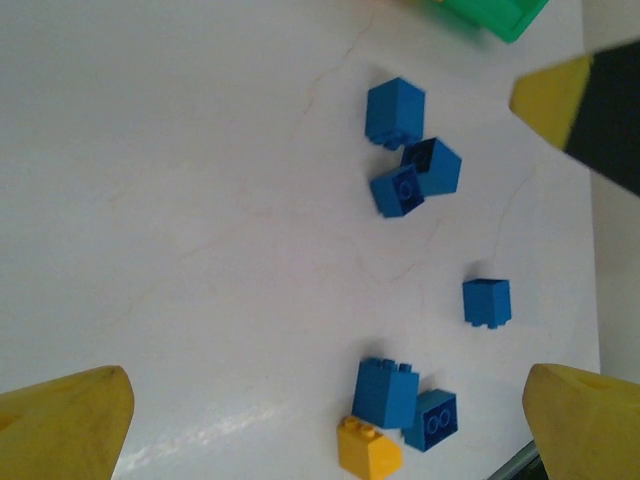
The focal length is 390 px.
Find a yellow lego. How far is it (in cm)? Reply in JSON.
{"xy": [370, 455], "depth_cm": 25.3}
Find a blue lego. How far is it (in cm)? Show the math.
Position in the image: (385, 397)
Edges: (380, 427), (391, 360)
Size in pixels = √((391 - 380)² + (427 - 360)²) = 68 px
Physical size ≈ 4.5 cm
Distance = focal length · physical size / size in pixels = 390 · 4.5 / 68 = 25.8 cm
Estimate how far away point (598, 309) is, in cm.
65.8
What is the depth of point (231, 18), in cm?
23.4
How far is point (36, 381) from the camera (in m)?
0.170
